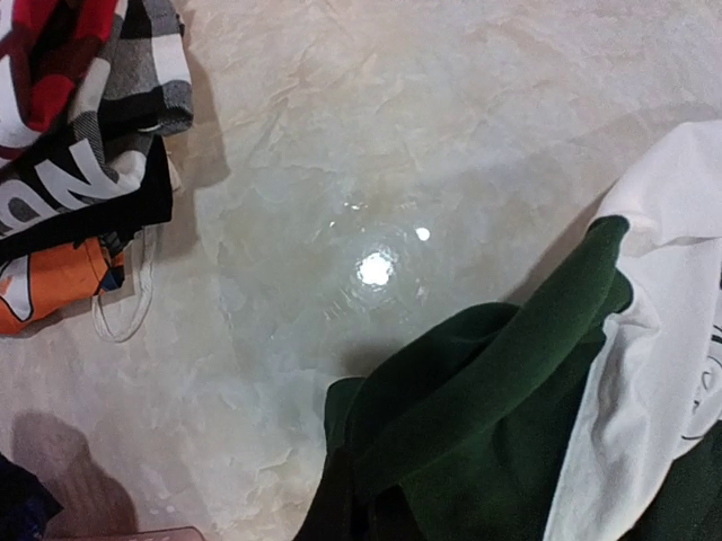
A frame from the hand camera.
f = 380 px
[request] In this picture, how far from the camera is the point at <235, 16> in centimetres?
[reply] 24.6
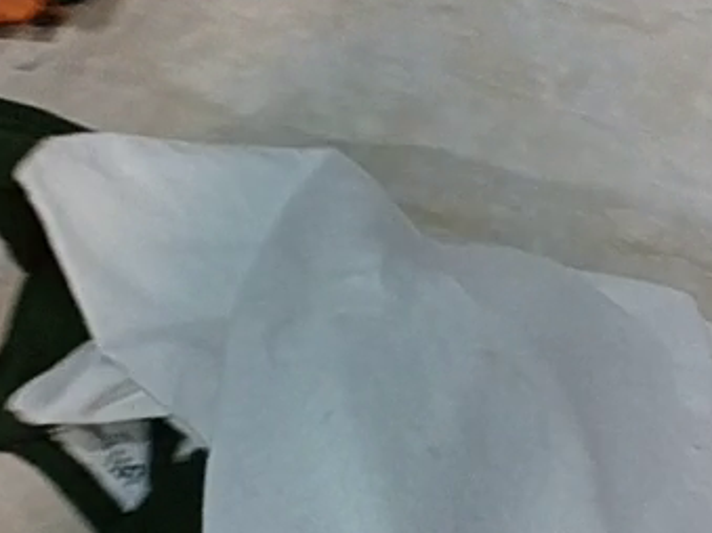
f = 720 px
[request] In this picture, how far from the camera is the point at <158, 492> in centimetres?
[reply] 31.4
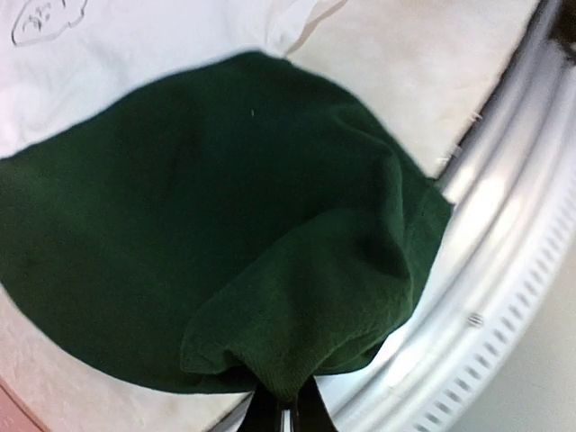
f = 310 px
[request] In this picture, how far from the camera is the point at <206, 393> in centimetres?
[reply] 16.2
